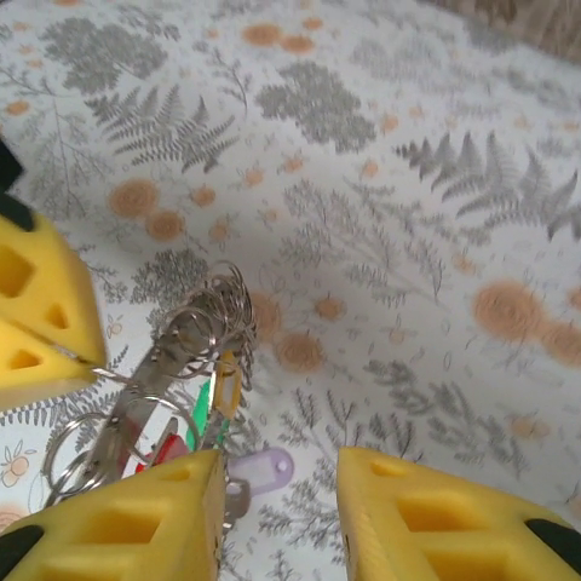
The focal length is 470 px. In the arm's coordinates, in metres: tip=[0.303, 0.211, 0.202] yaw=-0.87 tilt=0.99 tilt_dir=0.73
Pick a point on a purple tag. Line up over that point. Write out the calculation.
Purple tag: pixel (262, 465)
Spot straight below the gripper: (291, 540)
Error right in the image ≈ -0.017 m
Error up in the image ≈ 0.039 m
Image right, in the arm's axes = (cos(yaw), sin(yaw)) = (cos(-0.87), sin(-0.87)) = (0.645, -0.764)
Image up, in the arm's axes = (-sin(yaw), cos(yaw)) = (0.764, 0.645)
Move = error right * image right + error up * image up = -0.017 * (0.645, -0.764) + 0.039 * (0.764, 0.645) = (0.019, 0.038) m
Target = tip + move = (0.303, 0.211) + (0.019, 0.038) = (0.322, 0.249) m
Length of the move = sqrt(0.019^2 + 0.038^2) = 0.042 m
Lined up to begin with (within 0.02 m)? 0.042 >= 0.02, so no
